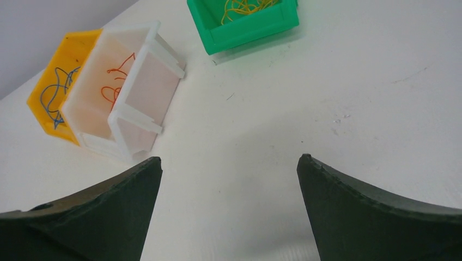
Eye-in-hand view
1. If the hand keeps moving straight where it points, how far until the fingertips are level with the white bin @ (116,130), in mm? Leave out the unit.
94
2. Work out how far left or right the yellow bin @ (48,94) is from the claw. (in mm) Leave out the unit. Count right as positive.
-309
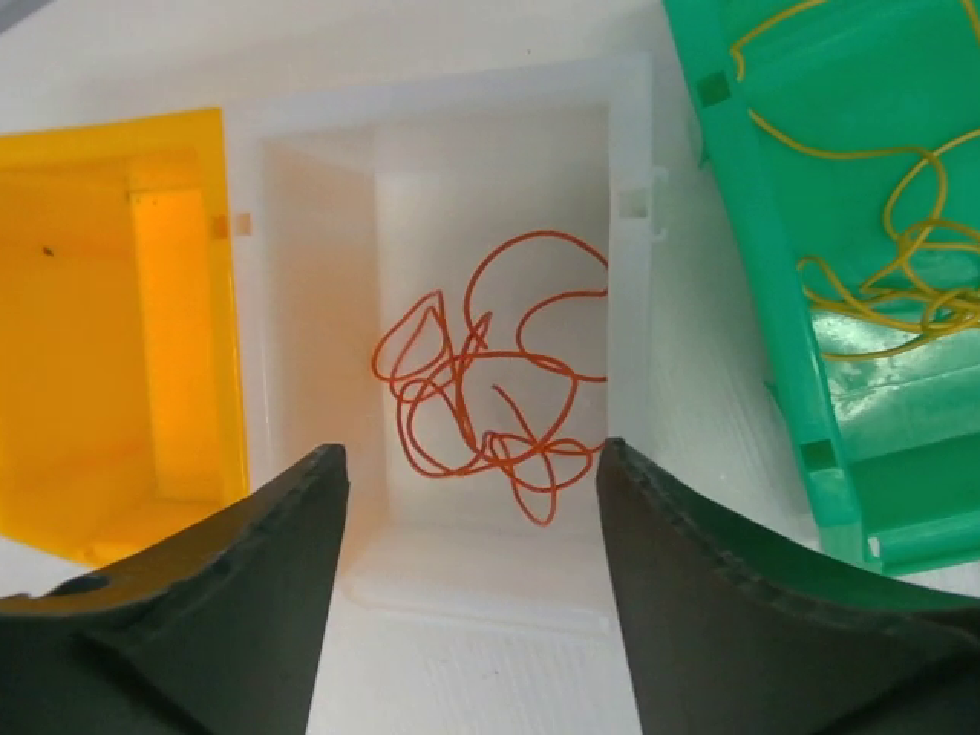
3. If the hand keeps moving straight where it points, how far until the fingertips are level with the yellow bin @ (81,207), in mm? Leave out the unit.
140
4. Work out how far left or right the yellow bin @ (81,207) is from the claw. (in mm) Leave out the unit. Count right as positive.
-158
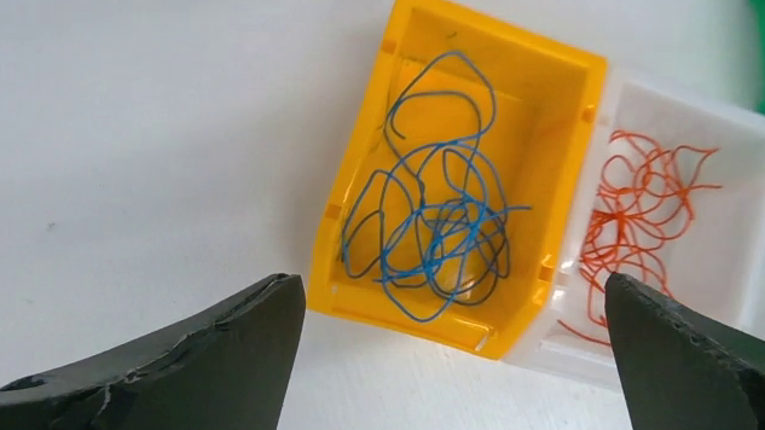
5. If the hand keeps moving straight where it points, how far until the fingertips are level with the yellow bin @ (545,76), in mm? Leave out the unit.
176
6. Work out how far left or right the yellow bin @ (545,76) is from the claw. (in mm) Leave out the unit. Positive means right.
+51
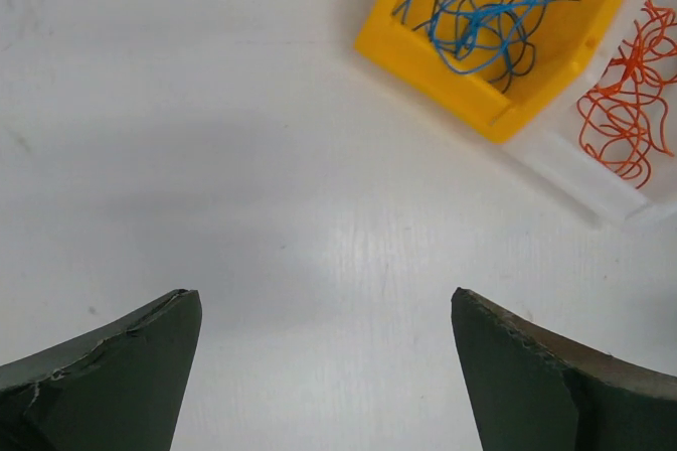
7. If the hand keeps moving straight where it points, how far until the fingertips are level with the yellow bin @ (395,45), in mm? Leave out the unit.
179
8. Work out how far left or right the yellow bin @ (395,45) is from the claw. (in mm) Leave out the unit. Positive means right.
+41
